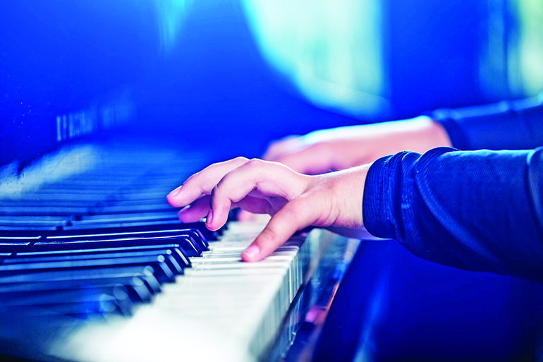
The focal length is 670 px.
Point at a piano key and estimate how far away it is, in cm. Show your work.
Position in the image: (102, 250)
Edge pixels: (3, 260), (184, 250)
Size in the image = √((184 - 3)² + (260 - 250)²) = 181 px
Actual size ≈ 8.9 cm
Depth = focal length · actual size / size in the image = 670 · 8.9 / 181 = 32.9 cm
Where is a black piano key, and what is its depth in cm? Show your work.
Position in the image: (96, 256)
Edge pixels: (2, 260), (178, 255)
Size in the image = √((178 - 2)² + (260 - 255)²) = 176 px
Actual size ≈ 8.5 cm
Depth = focal length · actual size / size in the image = 670 · 8.5 / 176 = 32.4 cm
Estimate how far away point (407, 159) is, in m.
0.371
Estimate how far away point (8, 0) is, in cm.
35.0
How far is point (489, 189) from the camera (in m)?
0.338
